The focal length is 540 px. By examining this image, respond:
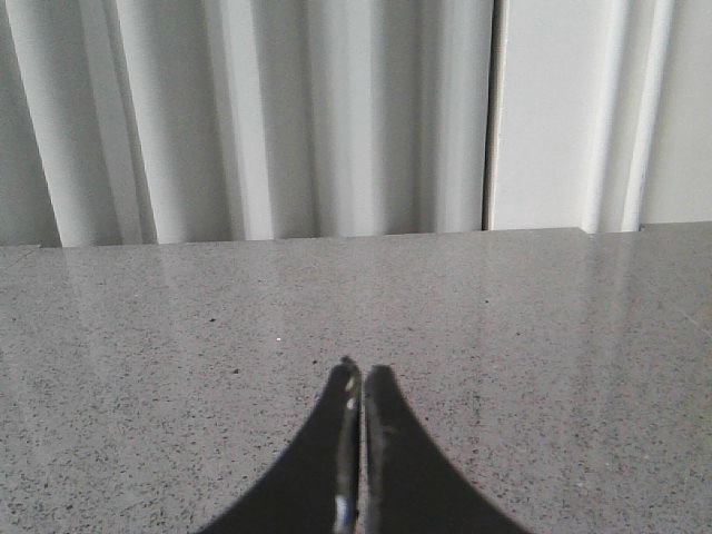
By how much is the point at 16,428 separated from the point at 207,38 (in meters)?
0.450

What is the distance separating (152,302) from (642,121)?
56.8 cm

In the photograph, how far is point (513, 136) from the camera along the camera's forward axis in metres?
0.648

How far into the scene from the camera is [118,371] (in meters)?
0.424

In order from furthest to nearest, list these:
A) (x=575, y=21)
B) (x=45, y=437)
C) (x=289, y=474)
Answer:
(x=575, y=21) > (x=45, y=437) > (x=289, y=474)

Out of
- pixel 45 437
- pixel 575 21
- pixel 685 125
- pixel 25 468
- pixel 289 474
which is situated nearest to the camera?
pixel 289 474

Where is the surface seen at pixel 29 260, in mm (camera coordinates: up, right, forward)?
(-7, -392, 652)

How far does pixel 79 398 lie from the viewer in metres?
0.393

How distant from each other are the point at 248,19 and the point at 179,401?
16.51 inches

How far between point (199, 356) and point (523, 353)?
257mm

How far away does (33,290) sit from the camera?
57.1 centimetres

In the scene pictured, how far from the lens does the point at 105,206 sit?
0.709 m

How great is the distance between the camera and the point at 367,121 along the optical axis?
0.648 meters

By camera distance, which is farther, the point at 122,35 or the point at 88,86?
the point at 88,86

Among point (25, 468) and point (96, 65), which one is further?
point (96, 65)

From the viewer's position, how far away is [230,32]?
1.989ft

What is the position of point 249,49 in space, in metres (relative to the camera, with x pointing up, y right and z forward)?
(0.230, -0.124, 0.613)

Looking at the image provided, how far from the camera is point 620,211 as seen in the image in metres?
0.671

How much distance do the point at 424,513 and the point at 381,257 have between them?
560mm

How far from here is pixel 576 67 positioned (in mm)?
617

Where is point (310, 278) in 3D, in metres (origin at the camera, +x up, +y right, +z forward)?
(-0.025, -0.052, 0.575)

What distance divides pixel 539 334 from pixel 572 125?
1.002 ft

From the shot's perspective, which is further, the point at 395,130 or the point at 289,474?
the point at 395,130
